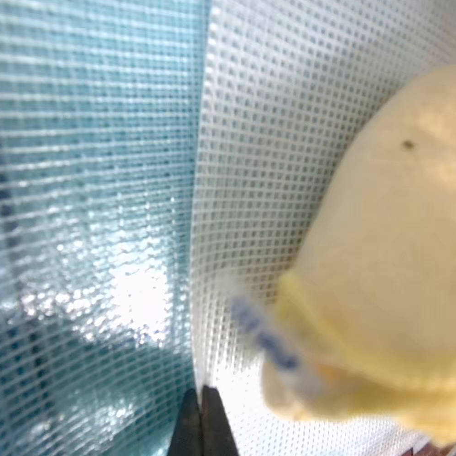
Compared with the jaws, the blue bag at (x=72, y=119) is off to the left.
